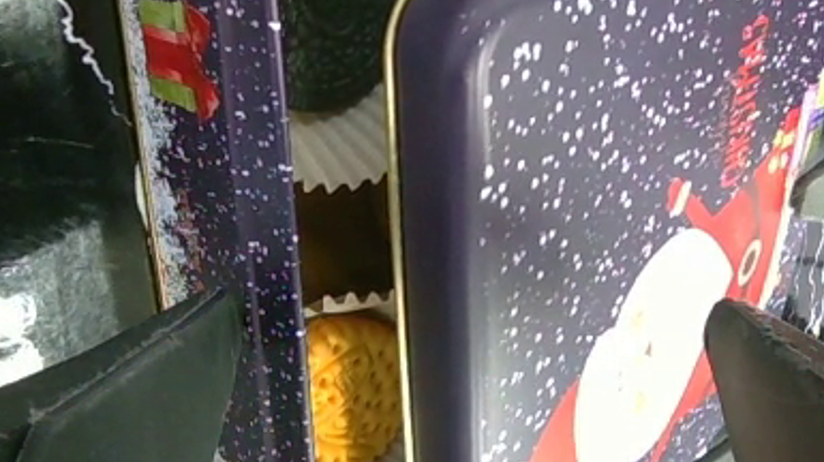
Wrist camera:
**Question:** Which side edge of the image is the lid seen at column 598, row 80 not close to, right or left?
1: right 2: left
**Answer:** 2

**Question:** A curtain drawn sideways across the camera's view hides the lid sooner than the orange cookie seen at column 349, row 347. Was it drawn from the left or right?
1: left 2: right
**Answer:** 2

